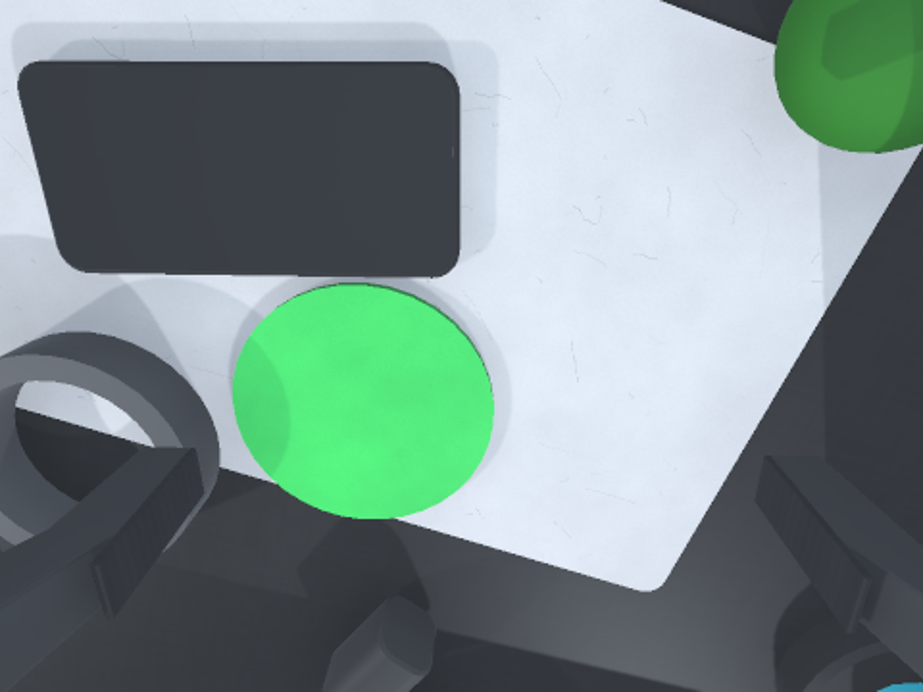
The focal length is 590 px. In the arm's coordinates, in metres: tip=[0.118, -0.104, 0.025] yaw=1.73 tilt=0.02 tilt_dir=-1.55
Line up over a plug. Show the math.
Plug: pixel (385, 650)
Where the gripper would land: (484, 296)
Error right in the image: about -0.039 m
Error up in the image: about -0.144 m
Image right, in the arm's axes = (cos(yaw), sin(yaw)) = (cos(1.73), sin(1.73)) = (-0.159, 0.987)
Image up, in the arm's axes = (-sin(yaw), cos(yaw)) = (-0.987, -0.159)
Move = error right * image right + error up * image up = -0.039 * (-0.159, 0.987) + (-0.144) * (-0.987, -0.159) = (0.148, -0.016) m
Target = tip + move = (0.118, -0.104) + (0.148, -0.016) = (0.266, -0.120) m
Length of the move = sqrt(0.148^2 + (-0.016)^2) = 0.149 m
Lined up to begin with (within 0.02 m)? 0.149 >= 0.02, so no
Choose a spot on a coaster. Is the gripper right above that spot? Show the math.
Coaster: pixel (364, 400)
Where the gripper would land: (484, 296)
Error right in the image: about -0.046 m
Error up in the image: about -0.042 m
Image right, in the arm's axes = (cos(yaw), sin(yaw)) = (cos(1.73), sin(1.73)) = (-0.159, 0.987)
Image up, in the arm's axes = (-sin(yaw), cos(yaw)) = (-0.987, -0.159)
Move = error right * image right + error up * image up = -0.046 * (-0.159, 0.987) + (-0.042) * (-0.987, -0.159) = (0.049, -0.039) m
Target = tip + move = (0.118, -0.104) + (0.049, -0.039) = (0.167, -0.143) m
Length of the move = sqrt(0.049^2 + (-0.039)^2) = 0.063 m
Lined up (within 0.02 m)? 0.063 >= 0.02, so no
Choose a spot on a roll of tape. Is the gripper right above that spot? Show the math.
Roll of tape: pixel (83, 362)
Where the gripper would land: (484, 296)
Error right in the image: about -0.142 m
Error up in the image: about -0.019 m
Image right, in the arm's axes = (cos(yaw), sin(yaw)) = (cos(1.73), sin(1.73)) = (-0.159, 0.987)
Image up, in the arm's axes = (-sin(yaw), cos(yaw)) = (-0.987, -0.159)
Move = error right * image right + error up * image up = -0.142 * (-0.159, 0.987) + (-0.019) * (-0.987, -0.159) = (0.041, -0.137) m
Target = tip + move = (0.118, -0.104) + (0.041, -0.137) = (0.159, -0.241) m
Length of the move = sqrt(0.041^2 + (-0.137)^2) = 0.143 m
Lined up (within 0.02 m)? 0.143 >= 0.02, so no
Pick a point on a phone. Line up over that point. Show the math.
Phone: pixel (249, 166)
Where the gripper would land: (484, 296)
Error right in the image: about -0.079 m
Error up in the image: about 0.047 m
Image right, in the arm's axes = (cos(yaw), sin(yaw)) = (cos(1.73), sin(1.73)) = (-0.159, 0.987)
Image up, in the arm's axes = (-sin(yaw), cos(yaw)) = (-0.987, -0.159)
Move = error right * image right + error up * image up = -0.079 * (-0.159, 0.987) + 0.047 * (-0.987, -0.159) = (-0.034, -0.085) m
Target = tip + move = (0.118, -0.104) + (-0.034, -0.085) = (0.084, -0.189) m
Length of the move = sqrt((-0.034)^2 + (-0.085)^2) = 0.092 m
Lined up to begin with (within 0.02 m)? 0.092 >= 0.02, so no
